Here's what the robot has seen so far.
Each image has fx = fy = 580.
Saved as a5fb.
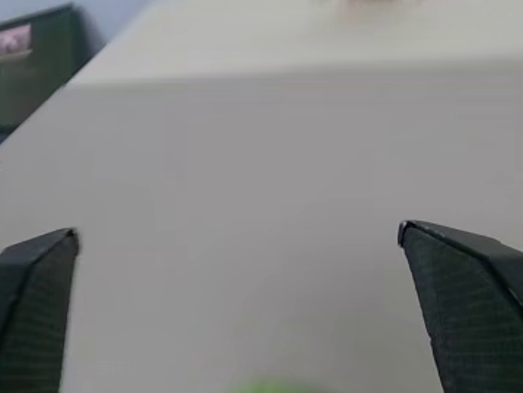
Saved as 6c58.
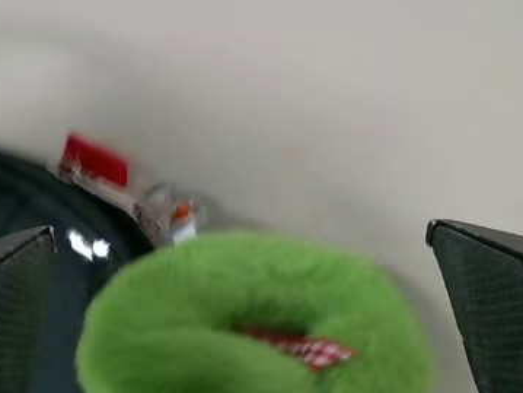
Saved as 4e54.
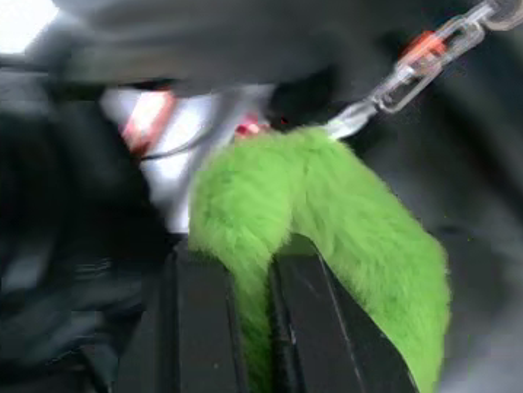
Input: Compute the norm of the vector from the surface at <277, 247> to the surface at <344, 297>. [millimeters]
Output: 14 mm
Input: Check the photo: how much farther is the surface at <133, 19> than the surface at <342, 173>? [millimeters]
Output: 211 mm
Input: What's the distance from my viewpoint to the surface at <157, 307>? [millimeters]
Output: 80 mm
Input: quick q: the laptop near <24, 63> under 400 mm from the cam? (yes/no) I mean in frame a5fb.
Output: no
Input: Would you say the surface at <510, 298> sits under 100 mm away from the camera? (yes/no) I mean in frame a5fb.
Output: yes
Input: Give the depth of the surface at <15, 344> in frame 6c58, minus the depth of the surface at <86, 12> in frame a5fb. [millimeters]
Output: -779 mm
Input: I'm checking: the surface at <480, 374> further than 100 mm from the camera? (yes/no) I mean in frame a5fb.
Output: no
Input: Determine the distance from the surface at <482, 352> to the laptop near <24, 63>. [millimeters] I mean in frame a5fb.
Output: 929 mm
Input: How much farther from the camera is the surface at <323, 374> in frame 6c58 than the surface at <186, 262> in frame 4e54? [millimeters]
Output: 45 mm
